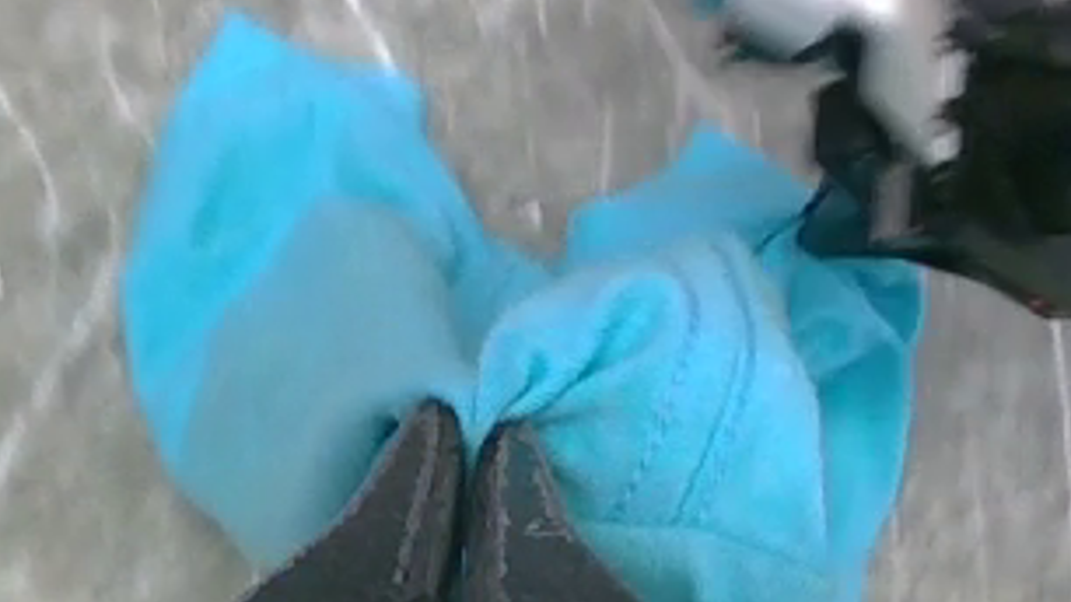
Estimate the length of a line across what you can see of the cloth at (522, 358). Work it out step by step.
Real size ≈ 25.6 cm
Edges: (132, 254), (902, 461)
Apparent size = √((902 - 132)² + (461 - 254)²) = 797 px
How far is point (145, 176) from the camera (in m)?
0.441
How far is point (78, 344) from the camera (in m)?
0.416
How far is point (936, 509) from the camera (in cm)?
47.9
